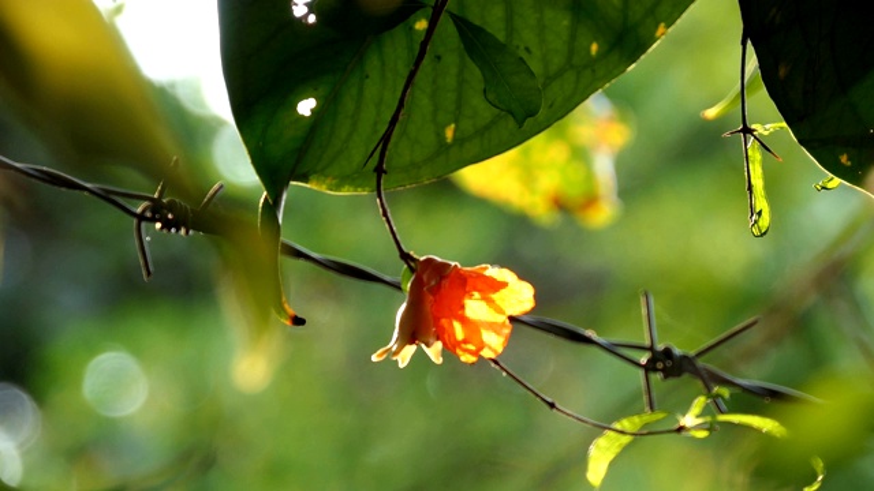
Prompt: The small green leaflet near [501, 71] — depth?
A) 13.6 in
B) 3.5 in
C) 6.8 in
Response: A

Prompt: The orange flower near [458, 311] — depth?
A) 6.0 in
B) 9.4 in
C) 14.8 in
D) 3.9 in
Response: C

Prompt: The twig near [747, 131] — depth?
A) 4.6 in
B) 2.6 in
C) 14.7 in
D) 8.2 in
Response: C

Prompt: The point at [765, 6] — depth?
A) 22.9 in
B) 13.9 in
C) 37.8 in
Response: B

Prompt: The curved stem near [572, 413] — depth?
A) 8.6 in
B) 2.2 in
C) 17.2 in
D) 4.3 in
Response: C

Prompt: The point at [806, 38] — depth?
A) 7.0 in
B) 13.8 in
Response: B

